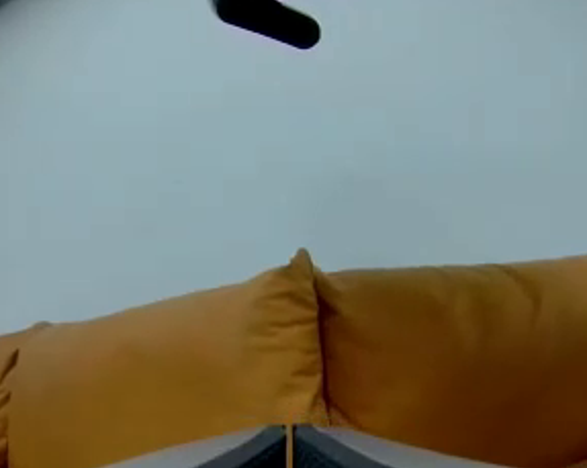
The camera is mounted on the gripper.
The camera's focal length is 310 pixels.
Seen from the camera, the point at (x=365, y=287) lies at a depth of 30.1 cm.
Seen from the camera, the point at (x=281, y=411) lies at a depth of 22.1 cm.
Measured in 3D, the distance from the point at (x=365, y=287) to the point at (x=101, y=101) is 90.7 cm.
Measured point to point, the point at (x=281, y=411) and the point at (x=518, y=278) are 27.9 cm apart.
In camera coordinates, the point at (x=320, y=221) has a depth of 57.9 cm.
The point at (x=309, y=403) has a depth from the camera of 23.4 cm.
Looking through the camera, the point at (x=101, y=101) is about 78.6 cm away.
